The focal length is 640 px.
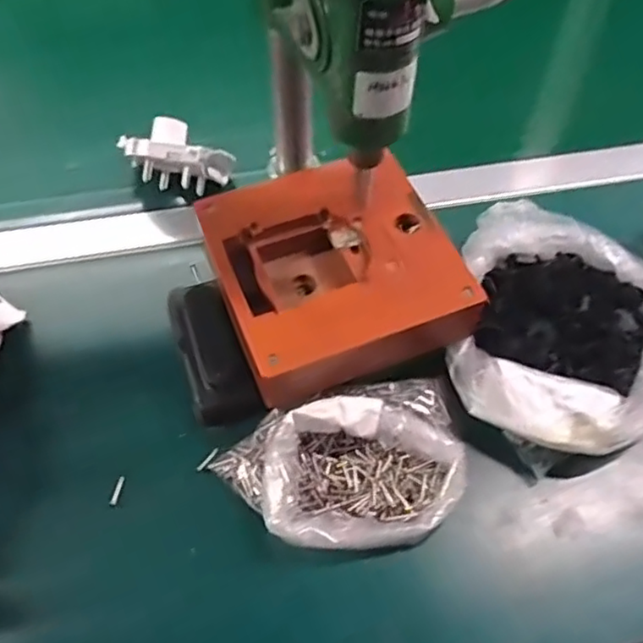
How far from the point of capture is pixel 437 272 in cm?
40.9

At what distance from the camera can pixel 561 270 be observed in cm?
47.4

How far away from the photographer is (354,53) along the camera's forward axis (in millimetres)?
291

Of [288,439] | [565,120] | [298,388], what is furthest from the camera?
[565,120]

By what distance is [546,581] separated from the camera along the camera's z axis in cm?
38.8

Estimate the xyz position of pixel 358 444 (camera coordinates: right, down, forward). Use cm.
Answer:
(2.4, 8.0, 41.5)

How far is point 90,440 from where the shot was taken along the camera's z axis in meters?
0.411

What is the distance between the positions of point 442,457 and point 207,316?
188 mm

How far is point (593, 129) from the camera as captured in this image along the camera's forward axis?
1.052 meters

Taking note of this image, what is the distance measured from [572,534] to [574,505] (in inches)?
0.70

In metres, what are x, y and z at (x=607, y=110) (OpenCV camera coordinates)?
(0.456, -0.336, 1.015)

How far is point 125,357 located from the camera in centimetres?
45.0

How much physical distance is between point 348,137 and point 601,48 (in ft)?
2.663

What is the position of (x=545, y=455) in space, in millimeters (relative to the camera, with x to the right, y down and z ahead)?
(140, 84, 398)

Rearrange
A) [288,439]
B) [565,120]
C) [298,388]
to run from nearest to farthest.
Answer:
[288,439] < [298,388] < [565,120]

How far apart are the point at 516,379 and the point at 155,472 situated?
0.782 ft

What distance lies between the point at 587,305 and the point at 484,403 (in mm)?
120

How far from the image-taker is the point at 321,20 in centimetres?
29.2

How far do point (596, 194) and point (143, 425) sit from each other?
42.0 cm

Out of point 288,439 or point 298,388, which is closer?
point 288,439

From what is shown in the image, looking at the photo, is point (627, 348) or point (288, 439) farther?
point (627, 348)

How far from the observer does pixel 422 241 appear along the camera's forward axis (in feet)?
1.389

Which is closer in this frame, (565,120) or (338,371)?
(338,371)
